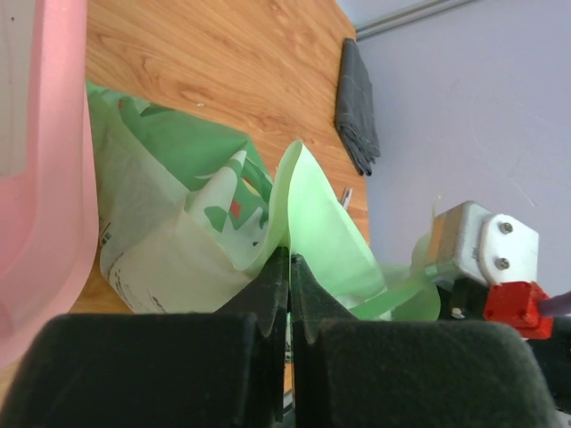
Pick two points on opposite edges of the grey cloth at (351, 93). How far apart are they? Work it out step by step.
True size ≈ 29.4 cm
Edge pixels: (345, 39), (361, 174)
Size in the image = √((361 - 345)² + (174 - 39)²) = 136 px
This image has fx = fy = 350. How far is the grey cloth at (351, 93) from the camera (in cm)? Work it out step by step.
Depth = focal length × true size / size in the image = 350 × 29.4 / 136 = 75.7 cm
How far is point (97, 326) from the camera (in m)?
0.034
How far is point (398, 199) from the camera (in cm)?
82.7
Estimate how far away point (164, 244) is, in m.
0.178
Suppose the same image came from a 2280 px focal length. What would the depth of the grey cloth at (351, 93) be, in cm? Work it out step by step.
Depth = focal length × true size / size in the image = 2280 × 29.4 / 136 = 492.9 cm
